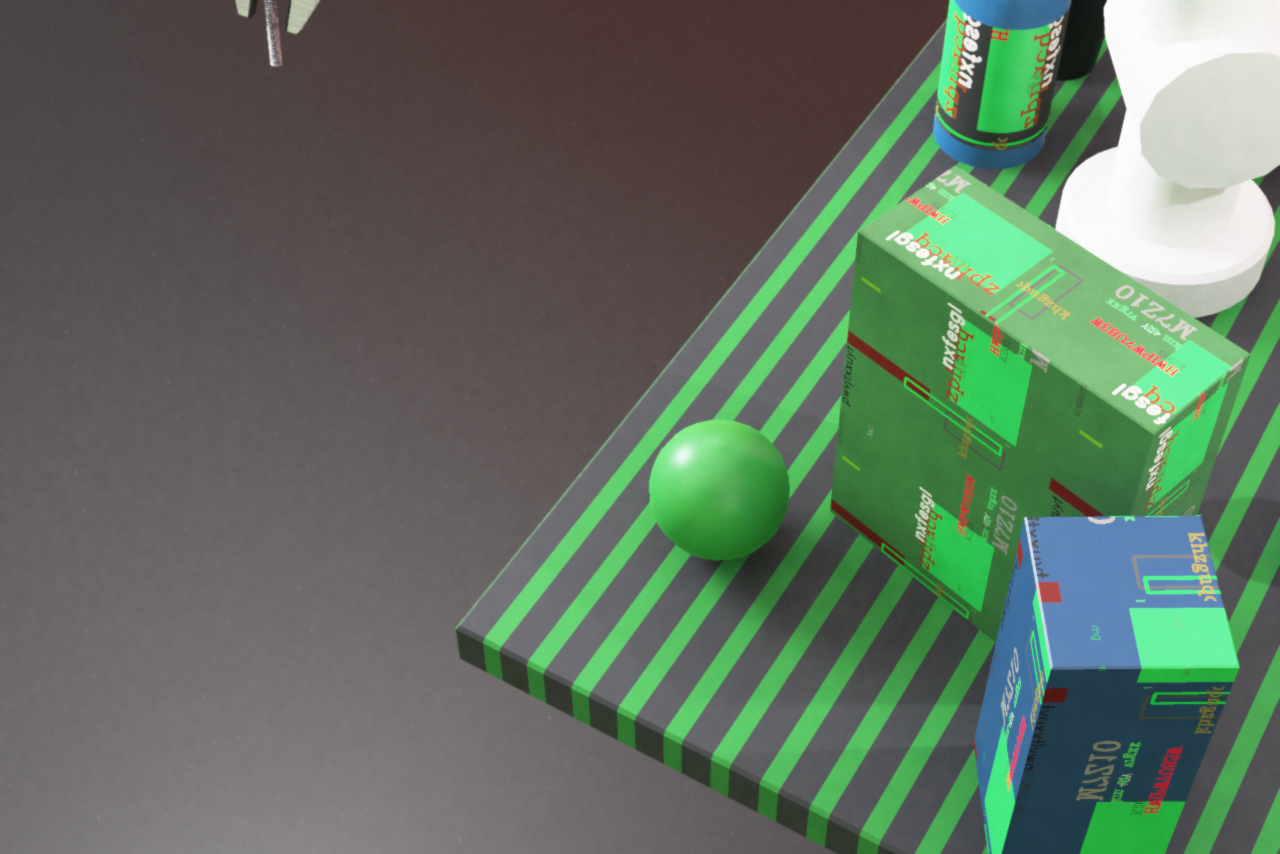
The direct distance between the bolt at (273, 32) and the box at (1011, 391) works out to 0.426 m.
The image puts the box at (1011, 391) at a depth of 0.805 m.
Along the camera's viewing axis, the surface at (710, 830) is 1.882 m out.
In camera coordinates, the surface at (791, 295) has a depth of 1.081 m.
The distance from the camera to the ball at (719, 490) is 0.907 m.
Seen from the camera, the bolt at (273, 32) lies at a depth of 0.966 m.
